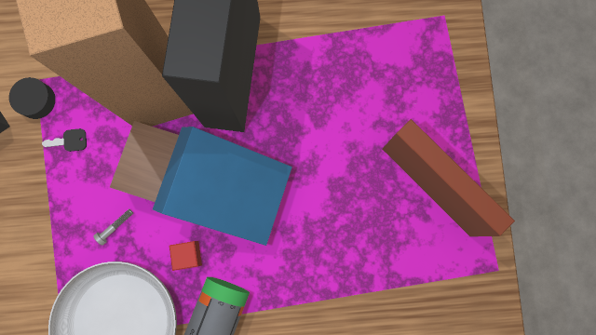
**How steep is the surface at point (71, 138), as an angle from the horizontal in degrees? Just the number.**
0

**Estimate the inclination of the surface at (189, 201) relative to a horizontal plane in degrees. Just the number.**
32

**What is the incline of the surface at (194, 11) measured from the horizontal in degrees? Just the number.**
0

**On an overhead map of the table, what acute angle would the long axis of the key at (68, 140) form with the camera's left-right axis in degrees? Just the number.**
7

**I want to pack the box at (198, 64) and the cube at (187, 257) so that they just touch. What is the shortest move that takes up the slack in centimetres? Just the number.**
13

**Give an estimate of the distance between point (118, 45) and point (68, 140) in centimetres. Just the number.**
27

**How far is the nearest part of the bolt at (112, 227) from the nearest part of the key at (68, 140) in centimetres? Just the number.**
9

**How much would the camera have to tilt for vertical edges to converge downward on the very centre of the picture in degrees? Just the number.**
8

